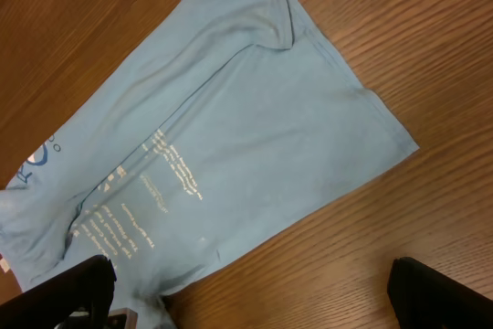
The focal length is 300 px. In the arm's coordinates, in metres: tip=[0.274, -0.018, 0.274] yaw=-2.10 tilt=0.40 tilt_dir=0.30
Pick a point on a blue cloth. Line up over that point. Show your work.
Blue cloth: at (232, 129)
Where the gripper would land: (320, 156)
Error right in the image ≈ -0.115 m
Error up in the image ≈ 0.031 m
Image right, in the arm's axes = (cos(yaw), sin(yaw)) = (cos(-2.10), sin(-2.10)) = (-0.505, -0.863)
Image up, in the arm's axes = (-sin(yaw), cos(yaw)) = (0.863, -0.505)
Move = error right * image right + error up * image up = -0.115 * (-0.505, -0.863) + 0.031 * (0.863, -0.505) = (0.085, 0.084) m
Target = tip + move = (0.274, -0.018) + (0.085, 0.084) = (0.359, 0.066) m
Distance to move = sqrt(0.085^2 + 0.084^2) = 0.120 m
Already lined up (within 0.02 m)? 0.120 >= 0.02, so no
